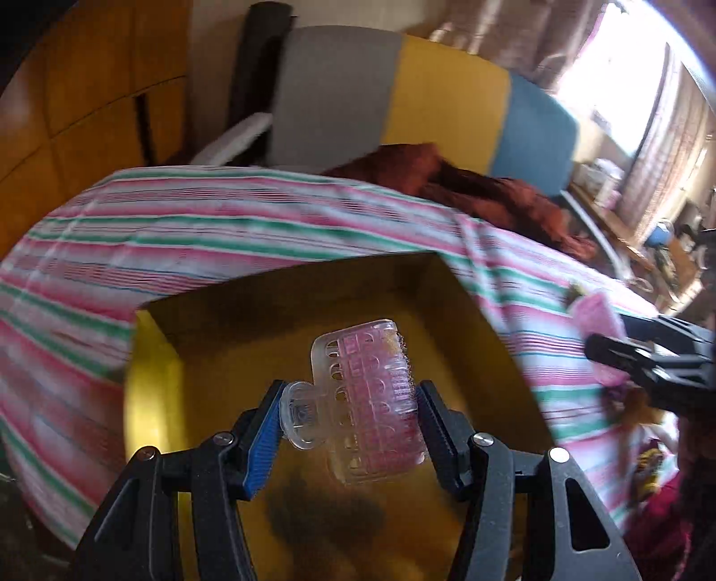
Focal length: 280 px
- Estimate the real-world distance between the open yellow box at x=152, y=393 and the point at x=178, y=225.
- 24.1 centimetres
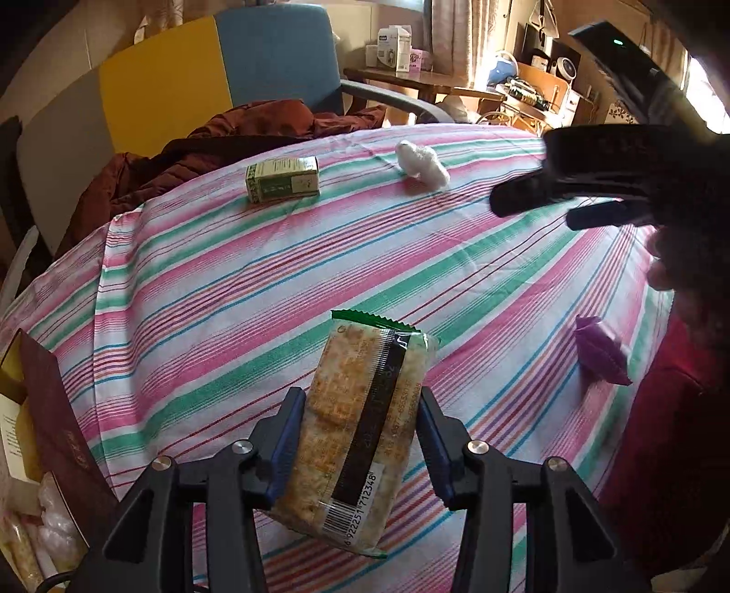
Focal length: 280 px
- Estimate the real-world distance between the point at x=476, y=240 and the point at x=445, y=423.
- 19.4 centimetres
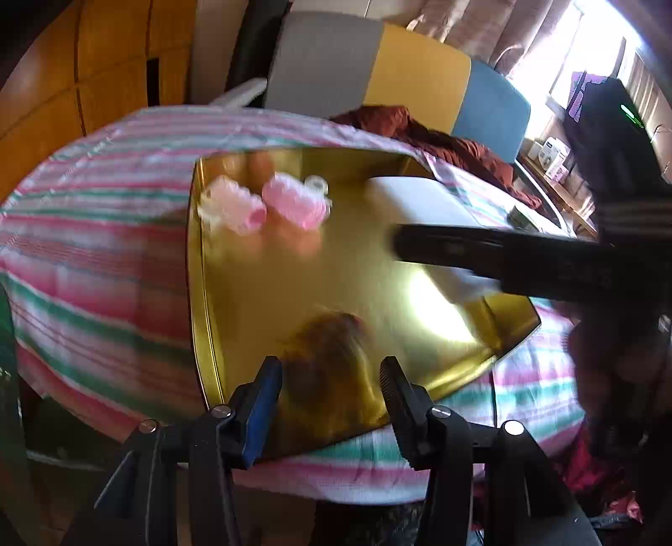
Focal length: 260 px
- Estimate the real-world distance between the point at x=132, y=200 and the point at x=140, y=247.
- 9.7 centimetres
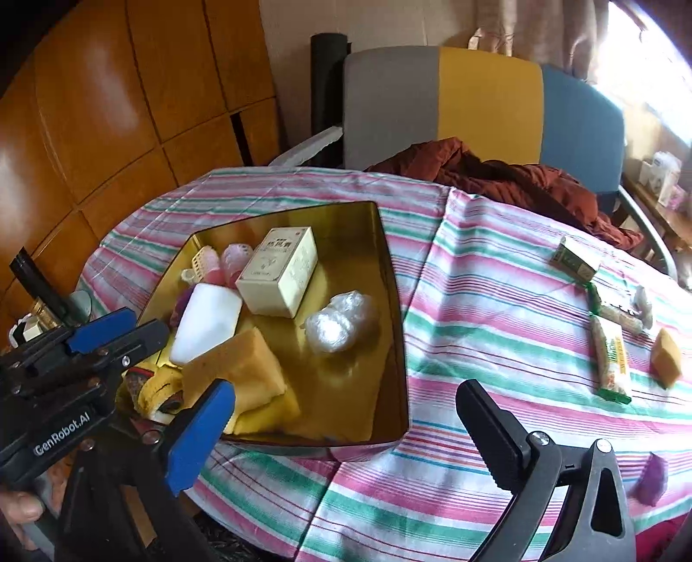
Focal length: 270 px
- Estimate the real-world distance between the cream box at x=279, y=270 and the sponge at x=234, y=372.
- 11.5 centimetres
